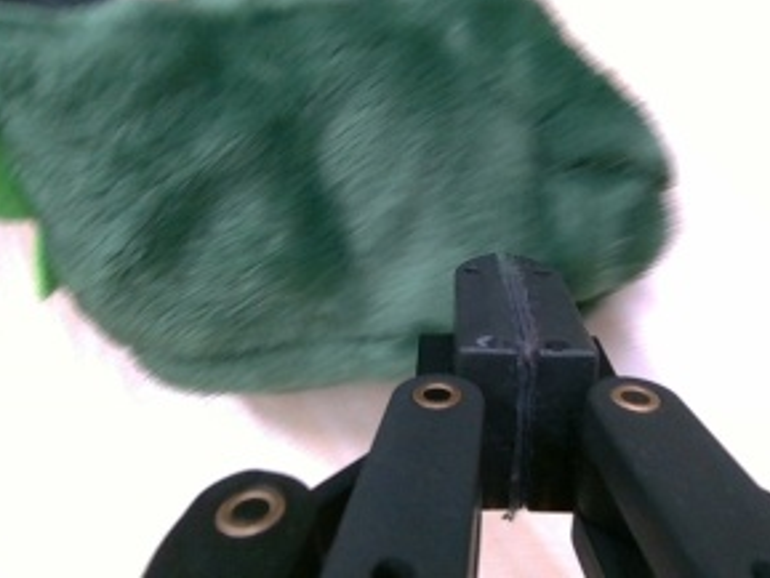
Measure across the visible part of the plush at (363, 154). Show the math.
Real span ≈ 12.1 cm
Edges: (36, 222), (631, 99)
Span in pixels = sqrt((631 - 36)^2 + (222 - 99)^2) = 608 px
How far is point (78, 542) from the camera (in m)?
0.149
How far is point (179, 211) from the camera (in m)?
0.127
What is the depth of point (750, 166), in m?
0.176
